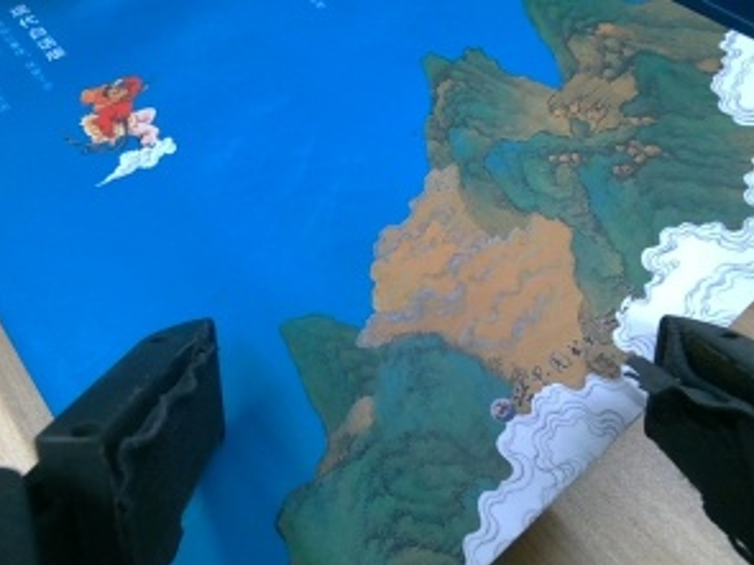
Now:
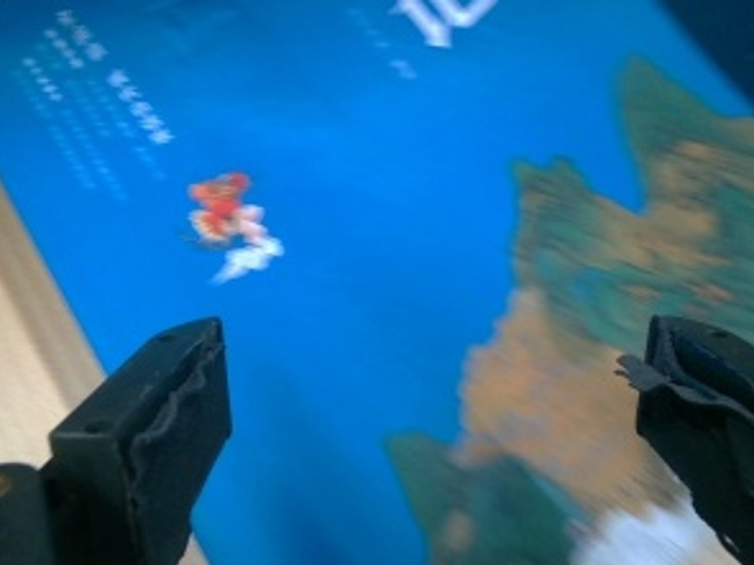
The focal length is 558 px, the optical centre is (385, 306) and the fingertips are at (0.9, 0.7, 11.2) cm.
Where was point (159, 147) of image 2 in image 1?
[51, 62]
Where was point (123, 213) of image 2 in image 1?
[7, 126]
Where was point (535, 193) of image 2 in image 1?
[445, 80]
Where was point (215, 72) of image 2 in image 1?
out of view
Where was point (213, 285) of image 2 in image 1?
[101, 186]
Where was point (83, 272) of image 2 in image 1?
out of view
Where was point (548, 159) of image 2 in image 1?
[457, 50]
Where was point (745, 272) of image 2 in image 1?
[675, 127]
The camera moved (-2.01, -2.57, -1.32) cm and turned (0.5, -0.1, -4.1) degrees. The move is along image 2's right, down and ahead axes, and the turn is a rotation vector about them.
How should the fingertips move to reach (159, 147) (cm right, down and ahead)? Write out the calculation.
Match in image 1: (51, 62)
Lens distortion: small
Without the rotation = (51, 62) rotated by (-0.5, 0.1, 4.1) degrees = (72, 45)
Parallax in y = 45 − 147 = -102 px
Pixels from centre = 45 − 306 = -261 px
Depth = (focal length × move down − pixels from centre × move ahead) ÷ parallax = (558 × (-2.57) − (-261) × (-1.32)) ÷ (-102) = (-1434.06 − 344.52) ÷ (-102) = -1778.58 ÷ (-102) = 17.4 cm
Right of the camera = (x − centre x) × depth ÷ focal length = (159 − 385) × 17.4 ÷ 558 = -7.0 cm
Down from the camera = (y − centre y) × depth ÷ focal length = (147 − 306) × 17.4 ÷ 558 = -5.0 cm
Offset = (right, down, depth) − fingertips = (-7.0, -5.0, 17.4) − (0.9, 0.7, 11.2) = (-7.9, -5.7, 6.2) cm
Would closing now pinch that exact spot? no
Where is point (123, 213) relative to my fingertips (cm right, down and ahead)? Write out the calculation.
Match in image 1: (7, 126)
Lens distortion: small
Without the rotation = (7, 126) rotated by (-0.5, 0.1, 4.1) degrees = (23, 105)
Parallax in y = 105 − 213 = -108 px
Pixels from centre = 105 − 306 = -201 px
Depth = (focal length × move down − pixels from centre × move ahead) ÷ parallax = (558 × (-2.57) − (-201) × (-1.32)) ÷ (-108) = (-1434.06 − 265.32) ÷ (-108) = -1699.38 ÷ (-108) = 15.7 cm
Right of the camera = (x − centre x) × depth ÷ focal length = (123 − 385) × 15.7 ÷ 558 = -7.4 cm
Down from the camera = (y − centre y) × depth ÷ focal length = (213 − 306) × 15.7 ÷ 558 = -2.6 cm
Offset = (right, down, depth) − fingertips = (-7.4, -2.6, 15.7) − (0.9, 0.7, 11.2) = (-8.3, -3.3, 4.5) cm
Would closing now pinch that exact spot? no
